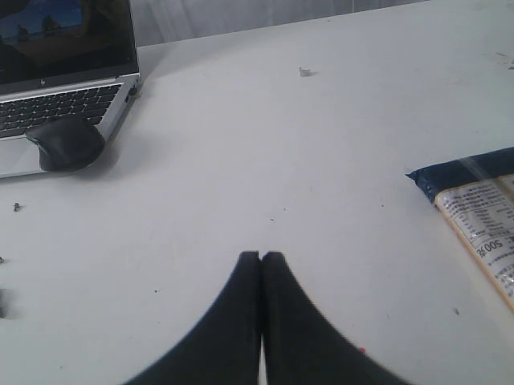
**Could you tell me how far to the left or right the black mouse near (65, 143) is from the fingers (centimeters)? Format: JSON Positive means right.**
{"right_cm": -19.3}

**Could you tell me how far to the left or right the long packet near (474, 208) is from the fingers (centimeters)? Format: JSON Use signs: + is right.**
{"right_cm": 15.0}

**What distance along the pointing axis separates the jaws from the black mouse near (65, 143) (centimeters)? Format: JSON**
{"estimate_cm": 28.6}

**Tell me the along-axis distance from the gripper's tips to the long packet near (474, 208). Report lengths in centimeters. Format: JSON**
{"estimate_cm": 15.0}

